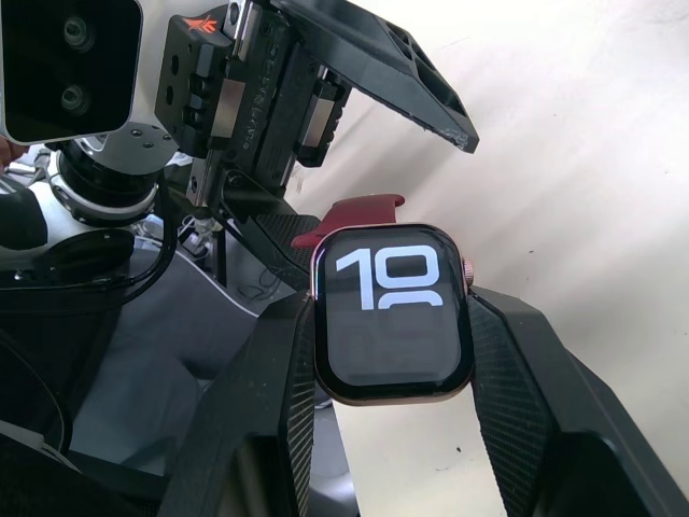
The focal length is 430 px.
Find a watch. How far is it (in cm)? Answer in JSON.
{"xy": [393, 312], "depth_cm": 9.2}
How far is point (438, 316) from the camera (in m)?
0.091
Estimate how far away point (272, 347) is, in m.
0.074
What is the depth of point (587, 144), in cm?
18.6
